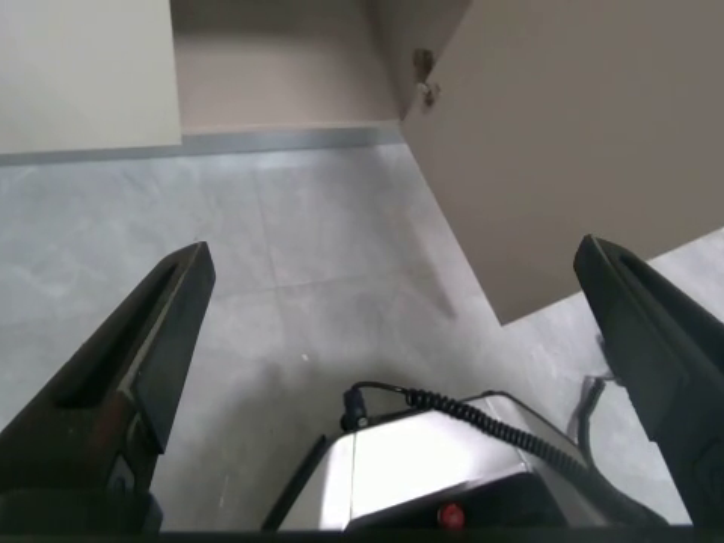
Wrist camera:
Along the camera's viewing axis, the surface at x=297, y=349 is 80 centimeters out.
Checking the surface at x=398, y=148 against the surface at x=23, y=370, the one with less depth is the surface at x=23, y=370.
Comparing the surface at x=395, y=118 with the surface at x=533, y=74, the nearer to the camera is the surface at x=533, y=74.
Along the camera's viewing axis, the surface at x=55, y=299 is 72 centimeters out.
